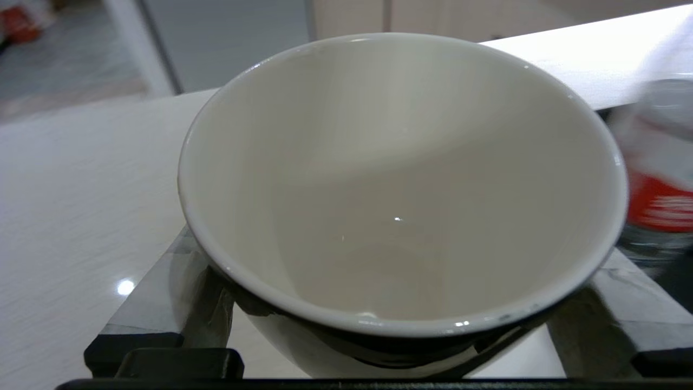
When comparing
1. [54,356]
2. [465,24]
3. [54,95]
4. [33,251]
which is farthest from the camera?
[54,95]

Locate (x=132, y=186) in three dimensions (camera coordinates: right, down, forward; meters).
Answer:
(-0.211, -0.013, 0.345)

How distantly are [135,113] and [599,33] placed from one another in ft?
2.185

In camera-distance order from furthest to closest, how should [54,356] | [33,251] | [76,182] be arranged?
[76,182] > [33,251] > [54,356]

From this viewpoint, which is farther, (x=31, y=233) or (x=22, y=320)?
(x=31, y=233)

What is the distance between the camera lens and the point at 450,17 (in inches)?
64.70

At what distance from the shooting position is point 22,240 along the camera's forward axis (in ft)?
0.993

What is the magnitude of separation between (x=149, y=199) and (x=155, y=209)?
0.018 m

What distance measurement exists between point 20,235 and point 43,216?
23mm

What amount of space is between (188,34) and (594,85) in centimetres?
139.6

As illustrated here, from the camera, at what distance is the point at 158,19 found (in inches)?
50.59

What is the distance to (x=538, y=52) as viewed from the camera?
0.489 m

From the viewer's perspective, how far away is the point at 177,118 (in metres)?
0.426

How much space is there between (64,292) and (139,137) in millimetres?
199

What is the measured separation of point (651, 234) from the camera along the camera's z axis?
0.662 feet

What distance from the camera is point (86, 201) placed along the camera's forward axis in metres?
0.334

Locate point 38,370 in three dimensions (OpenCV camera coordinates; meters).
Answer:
(-0.198, 0.109, 0.224)

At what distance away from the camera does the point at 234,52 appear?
4.764 ft

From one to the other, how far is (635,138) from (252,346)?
248mm

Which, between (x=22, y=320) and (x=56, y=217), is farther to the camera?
(x=56, y=217)

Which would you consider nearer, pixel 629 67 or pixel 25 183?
pixel 25 183

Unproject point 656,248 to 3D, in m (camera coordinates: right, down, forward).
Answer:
(0.186, 0.029, 0.210)

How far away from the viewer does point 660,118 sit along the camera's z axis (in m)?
0.163
